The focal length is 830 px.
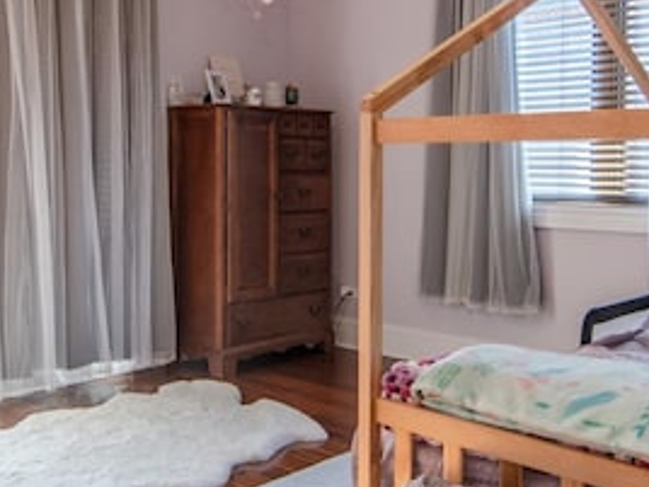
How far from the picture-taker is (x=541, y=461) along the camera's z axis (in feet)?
4.85

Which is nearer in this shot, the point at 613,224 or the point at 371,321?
the point at 371,321

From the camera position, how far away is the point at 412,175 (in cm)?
426

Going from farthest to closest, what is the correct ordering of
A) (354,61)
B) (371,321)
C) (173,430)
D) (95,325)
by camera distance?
(354,61) → (95,325) → (173,430) → (371,321)

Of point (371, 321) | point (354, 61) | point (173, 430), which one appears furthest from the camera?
point (354, 61)

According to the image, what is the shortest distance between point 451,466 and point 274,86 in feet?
9.80

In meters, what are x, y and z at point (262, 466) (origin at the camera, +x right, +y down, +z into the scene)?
(-0.21, 0.72, 2.78)

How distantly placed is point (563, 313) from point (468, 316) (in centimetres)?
43

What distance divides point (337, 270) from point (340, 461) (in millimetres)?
1820

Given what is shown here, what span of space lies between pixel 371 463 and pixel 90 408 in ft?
6.13

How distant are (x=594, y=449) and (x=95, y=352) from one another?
2.60 metres

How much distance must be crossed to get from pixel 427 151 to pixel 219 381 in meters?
1.47

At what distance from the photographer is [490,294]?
3.93m

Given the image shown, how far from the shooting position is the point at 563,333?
3890mm

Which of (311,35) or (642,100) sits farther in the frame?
(311,35)

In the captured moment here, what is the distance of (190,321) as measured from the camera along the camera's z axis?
156 inches

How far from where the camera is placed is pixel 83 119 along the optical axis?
3454 millimetres

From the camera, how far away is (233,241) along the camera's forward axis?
384 cm

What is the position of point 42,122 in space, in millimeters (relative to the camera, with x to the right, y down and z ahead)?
(-1161, -495, 3283)

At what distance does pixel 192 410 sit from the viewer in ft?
10.7

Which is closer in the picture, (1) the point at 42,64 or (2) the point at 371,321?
(2) the point at 371,321

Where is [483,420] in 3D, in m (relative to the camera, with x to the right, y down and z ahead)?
(0.27, 0.31, 1.56)

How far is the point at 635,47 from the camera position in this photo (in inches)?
142
